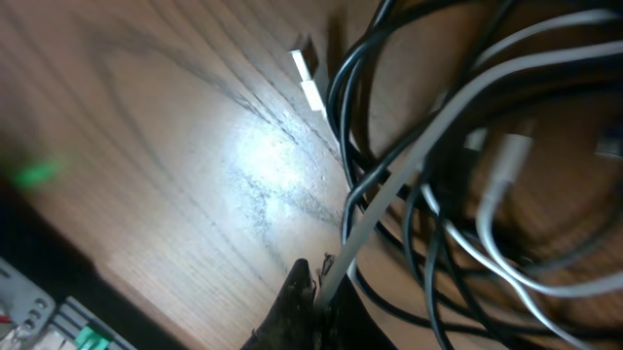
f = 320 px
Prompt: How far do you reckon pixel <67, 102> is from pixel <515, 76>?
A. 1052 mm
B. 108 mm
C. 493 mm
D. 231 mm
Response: D.

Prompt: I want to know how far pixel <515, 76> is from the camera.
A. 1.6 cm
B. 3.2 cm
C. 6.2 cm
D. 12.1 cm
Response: D.

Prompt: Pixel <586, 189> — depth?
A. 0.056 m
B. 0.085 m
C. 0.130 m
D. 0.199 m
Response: C.

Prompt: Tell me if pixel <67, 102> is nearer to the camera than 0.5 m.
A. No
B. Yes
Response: B.

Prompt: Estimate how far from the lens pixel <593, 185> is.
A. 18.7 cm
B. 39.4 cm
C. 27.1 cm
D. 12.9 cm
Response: D.

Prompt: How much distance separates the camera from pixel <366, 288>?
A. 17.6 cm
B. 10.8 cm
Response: A.

